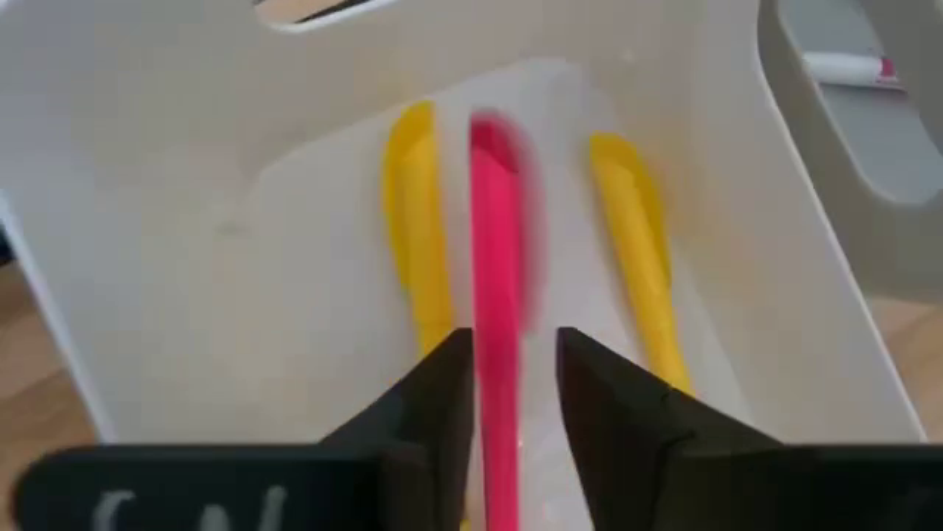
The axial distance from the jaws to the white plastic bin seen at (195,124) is 6 millimeters.
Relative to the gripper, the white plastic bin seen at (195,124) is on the left.
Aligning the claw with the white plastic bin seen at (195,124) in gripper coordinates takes 68 millimeters to the left and 50 millimeters up.
